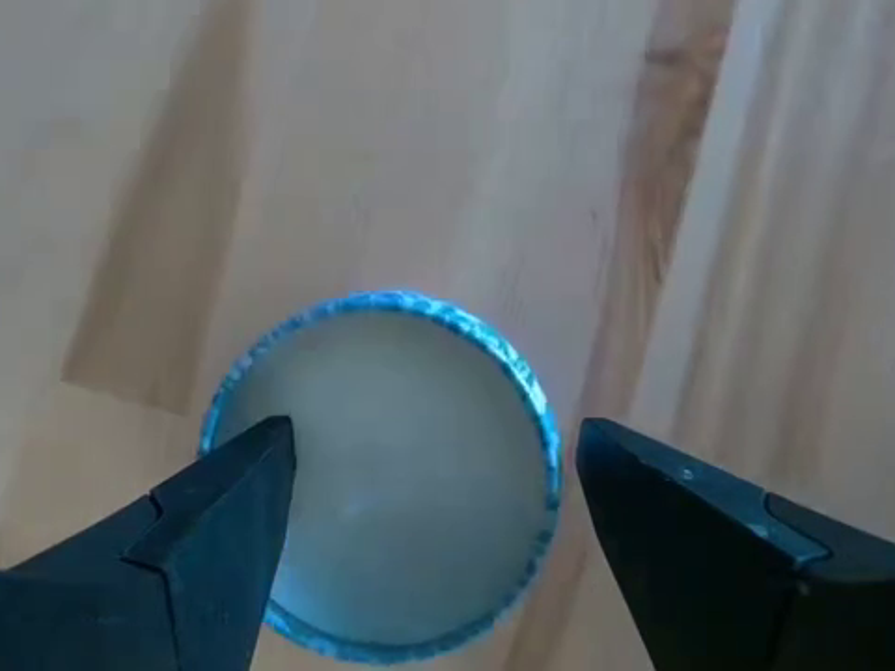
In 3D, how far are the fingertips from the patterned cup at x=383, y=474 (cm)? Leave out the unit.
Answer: 1.4
